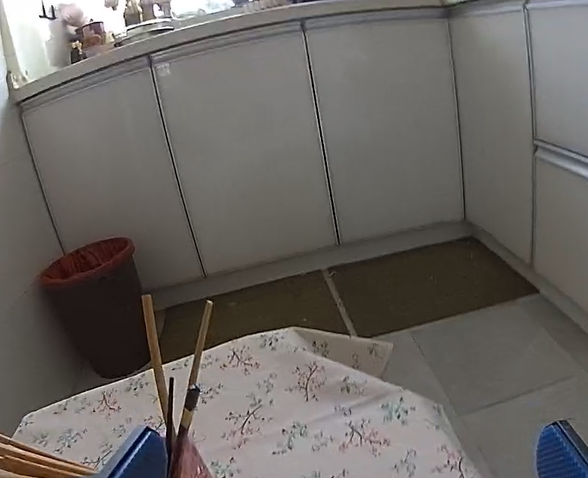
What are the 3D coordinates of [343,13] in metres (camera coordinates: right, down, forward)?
(0.112, -0.603, 1.120)

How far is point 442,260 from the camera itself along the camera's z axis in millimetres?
1318

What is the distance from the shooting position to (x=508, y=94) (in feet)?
3.118

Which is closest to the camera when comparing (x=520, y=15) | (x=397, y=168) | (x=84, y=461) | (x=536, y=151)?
(x=84, y=461)

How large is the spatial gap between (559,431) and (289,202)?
1.223 m

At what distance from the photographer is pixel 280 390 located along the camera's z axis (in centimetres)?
54.8

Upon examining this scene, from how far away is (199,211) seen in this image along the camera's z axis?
127.6 centimetres

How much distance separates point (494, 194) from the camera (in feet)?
3.766

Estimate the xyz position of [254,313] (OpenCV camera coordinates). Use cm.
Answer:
(-10.9, 20.3, 125.3)

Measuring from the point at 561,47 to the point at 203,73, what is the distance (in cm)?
84.6

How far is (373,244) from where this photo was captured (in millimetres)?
1384

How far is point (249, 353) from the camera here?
61.4 centimetres

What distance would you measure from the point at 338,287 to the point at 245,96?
1.939 feet

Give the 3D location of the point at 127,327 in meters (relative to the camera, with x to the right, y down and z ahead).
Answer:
(-0.423, 0.209, 1.094)

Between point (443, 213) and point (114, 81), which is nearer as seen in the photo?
point (114, 81)

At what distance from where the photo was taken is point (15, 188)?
103.7cm

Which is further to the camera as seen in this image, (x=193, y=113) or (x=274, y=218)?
(x=274, y=218)

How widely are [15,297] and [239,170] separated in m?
0.670

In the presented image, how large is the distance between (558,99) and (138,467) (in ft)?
3.049

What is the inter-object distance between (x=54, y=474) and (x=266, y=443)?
25.4 centimetres

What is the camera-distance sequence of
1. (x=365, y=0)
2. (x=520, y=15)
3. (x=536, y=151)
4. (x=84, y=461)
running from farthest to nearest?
1. (x=365, y=0)
2. (x=536, y=151)
3. (x=520, y=15)
4. (x=84, y=461)

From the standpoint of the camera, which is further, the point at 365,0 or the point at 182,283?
the point at 182,283

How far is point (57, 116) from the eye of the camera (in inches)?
44.23
